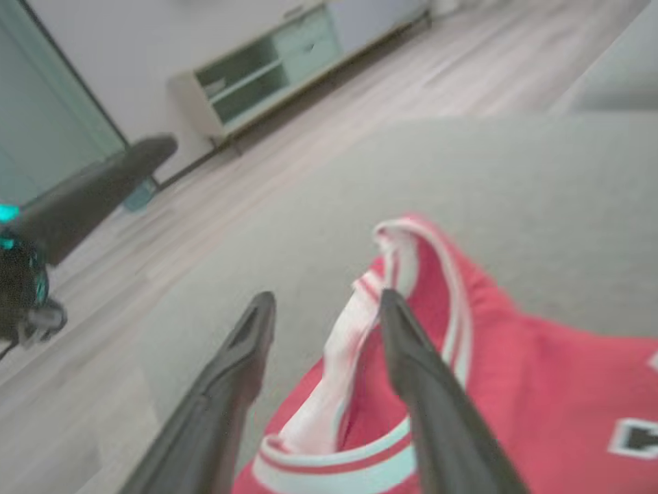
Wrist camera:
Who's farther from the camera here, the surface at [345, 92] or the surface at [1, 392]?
surface at [345, 92]
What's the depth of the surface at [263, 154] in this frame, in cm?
193
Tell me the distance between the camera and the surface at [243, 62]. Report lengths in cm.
211
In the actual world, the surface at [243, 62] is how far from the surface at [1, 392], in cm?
202
